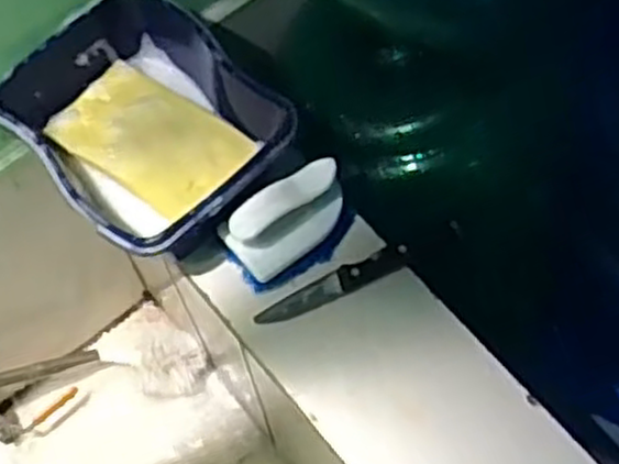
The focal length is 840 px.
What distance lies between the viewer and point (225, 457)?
0.95 metres

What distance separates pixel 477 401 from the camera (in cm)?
60.7

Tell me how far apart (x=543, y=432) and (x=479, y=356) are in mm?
69

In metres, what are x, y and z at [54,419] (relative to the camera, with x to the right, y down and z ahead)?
(-0.307, 0.225, 0.985)

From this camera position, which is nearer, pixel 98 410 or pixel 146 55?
pixel 146 55

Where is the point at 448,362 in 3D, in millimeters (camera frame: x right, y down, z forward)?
(101, 96, 618)

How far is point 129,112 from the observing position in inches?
26.54

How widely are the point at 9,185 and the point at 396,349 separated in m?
0.37

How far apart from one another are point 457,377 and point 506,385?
0.113 feet

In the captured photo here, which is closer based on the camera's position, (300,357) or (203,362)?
(300,357)

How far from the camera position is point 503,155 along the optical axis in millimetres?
730

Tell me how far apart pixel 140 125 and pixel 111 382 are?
444 millimetres

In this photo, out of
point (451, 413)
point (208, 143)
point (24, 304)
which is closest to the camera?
point (451, 413)

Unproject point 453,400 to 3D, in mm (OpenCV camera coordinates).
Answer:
(104, 122, 608)

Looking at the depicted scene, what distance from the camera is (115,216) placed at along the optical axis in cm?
65.4

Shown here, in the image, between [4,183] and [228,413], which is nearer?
[4,183]

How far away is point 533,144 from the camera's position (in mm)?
691

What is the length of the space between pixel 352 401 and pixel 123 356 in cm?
42.3

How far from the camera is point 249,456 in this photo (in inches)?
37.35

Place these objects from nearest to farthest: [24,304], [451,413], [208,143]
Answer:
1. [451,413]
2. [208,143]
3. [24,304]

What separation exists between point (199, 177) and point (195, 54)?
0.11 m

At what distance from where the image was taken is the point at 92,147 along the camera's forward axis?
2.177 feet

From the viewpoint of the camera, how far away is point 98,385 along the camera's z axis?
1.01 m
